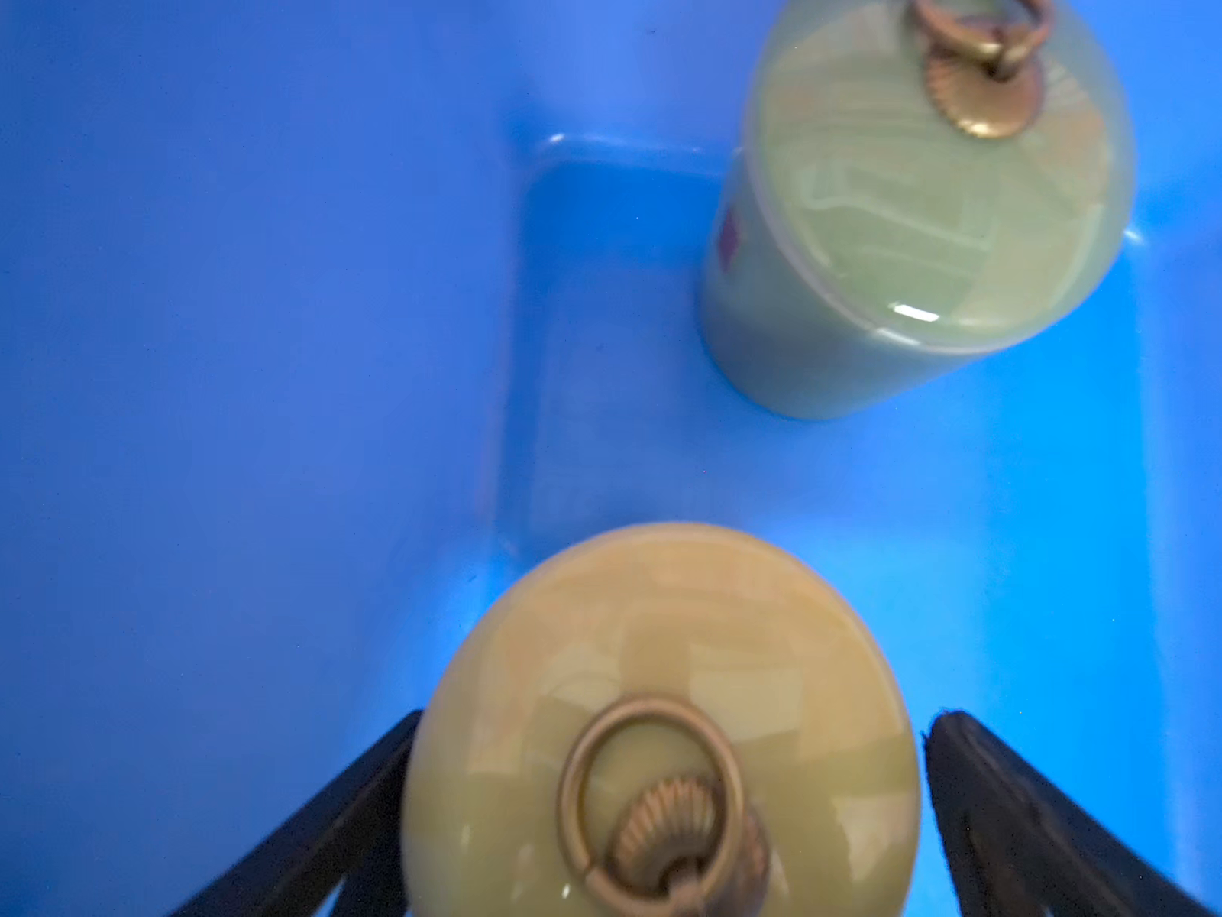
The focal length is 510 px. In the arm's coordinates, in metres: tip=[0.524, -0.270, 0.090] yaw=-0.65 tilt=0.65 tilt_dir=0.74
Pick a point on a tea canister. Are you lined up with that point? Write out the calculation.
Tea canister: pixel (662, 698)
Where the gripper would land if lowered vertically: (685, 740)
Offset right in the image ≈ -0.007 m
Offset up in the image ≈ 0.016 m
Image right, in the arm's axes = (cos(yaw), sin(yaw)) = (cos(-0.65), sin(-0.65)) = (0.796, -0.605)
Image up, in the arm's axes = (-sin(yaw), cos(yaw)) = (0.605, 0.796)
Move = offset right × image right + offset up × image up = -0.007 × (0.796, -0.605) + 0.016 × (0.605, 0.796) = (0.004, 0.017) m
Goal = tip + move = (0.524, -0.270) + (0.004, 0.017) = (0.528, -0.253) m
Distance to move = √(0.004² + 0.017²) = 0.017 m
Lined up (within 0.02 m)? 0.017 < 0.02, so yes
